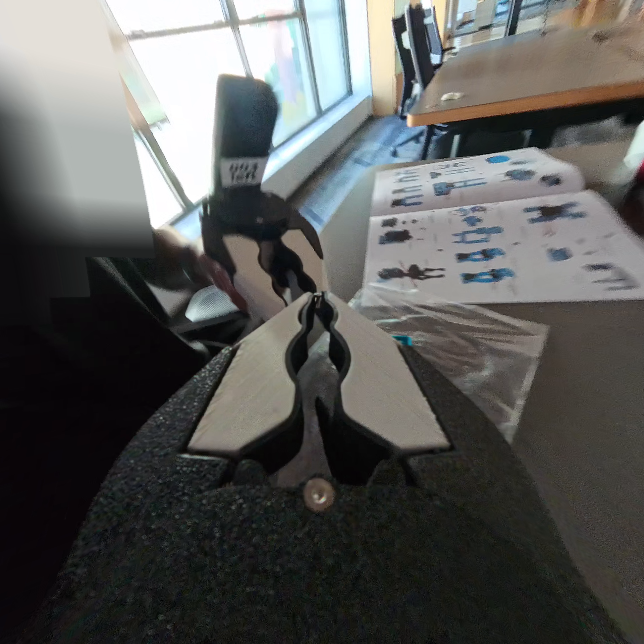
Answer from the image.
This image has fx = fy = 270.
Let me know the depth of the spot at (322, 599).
It's 0.040 m away.
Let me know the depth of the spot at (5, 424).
It's 0.176 m away.
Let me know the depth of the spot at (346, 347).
It's 0.095 m away.
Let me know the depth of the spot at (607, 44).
It's 0.969 m away.
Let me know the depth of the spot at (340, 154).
It's 3.233 m away.
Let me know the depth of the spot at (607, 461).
It's 0.167 m away.
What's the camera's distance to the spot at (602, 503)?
About 0.154 m.
